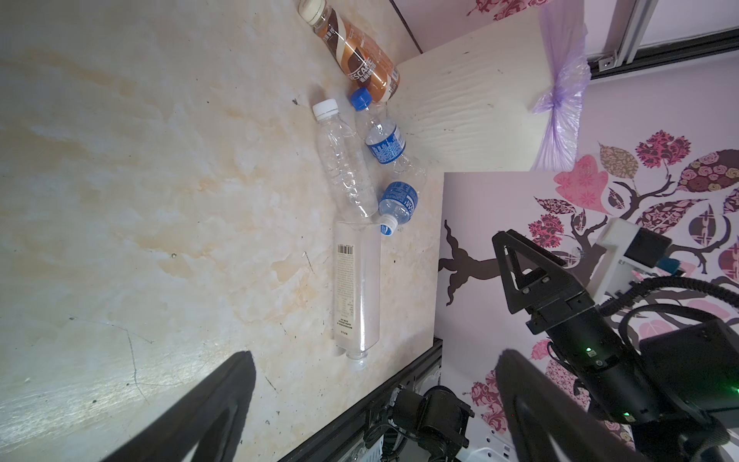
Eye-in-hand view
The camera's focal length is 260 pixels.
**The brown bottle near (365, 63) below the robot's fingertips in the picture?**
No.

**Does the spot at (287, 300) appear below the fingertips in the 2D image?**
No.

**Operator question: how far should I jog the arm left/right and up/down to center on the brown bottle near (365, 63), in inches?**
0.2 inches left and 4.3 inches up.

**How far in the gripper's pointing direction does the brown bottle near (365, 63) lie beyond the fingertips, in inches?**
13.9 inches.

